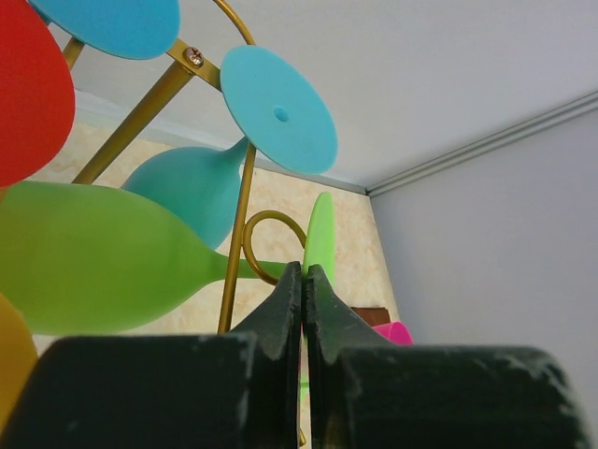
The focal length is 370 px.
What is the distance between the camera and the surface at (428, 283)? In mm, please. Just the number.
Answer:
974
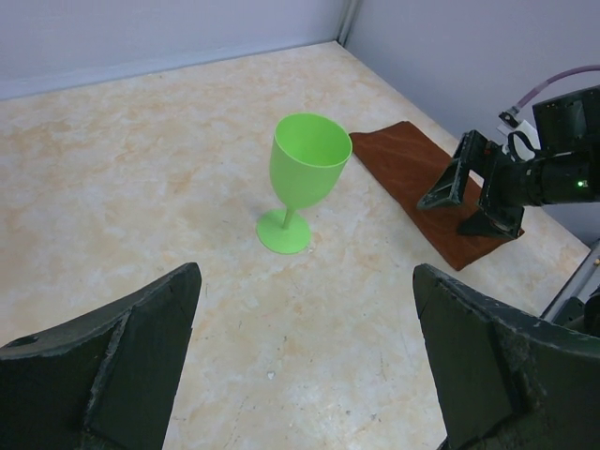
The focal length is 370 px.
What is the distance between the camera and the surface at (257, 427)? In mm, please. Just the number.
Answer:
354
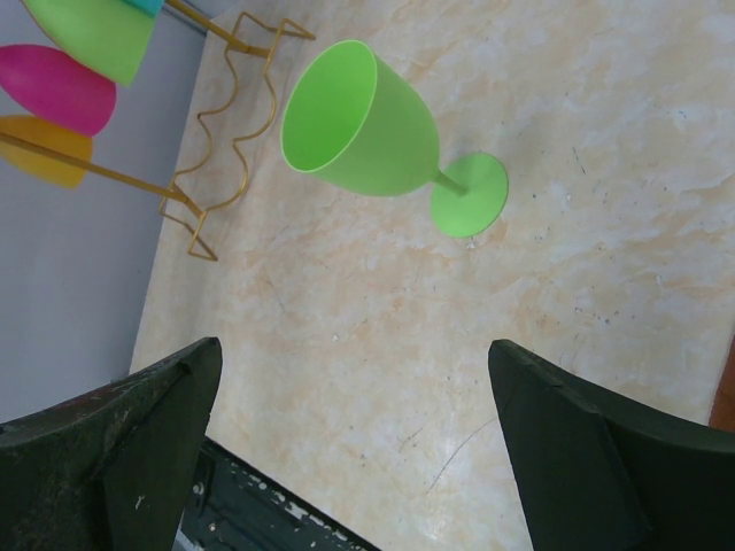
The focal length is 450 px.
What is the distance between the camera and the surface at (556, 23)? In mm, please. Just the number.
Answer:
358
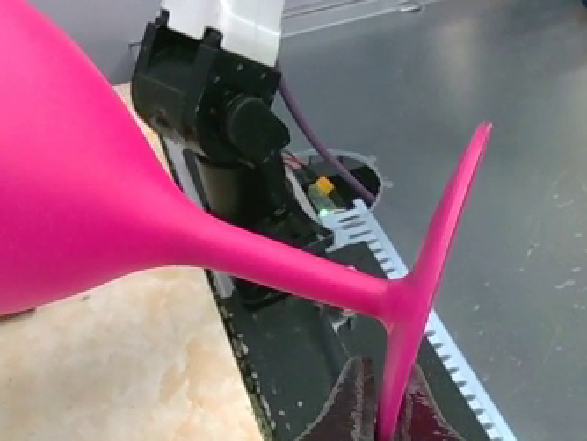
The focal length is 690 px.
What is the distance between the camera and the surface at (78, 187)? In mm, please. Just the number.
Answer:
127
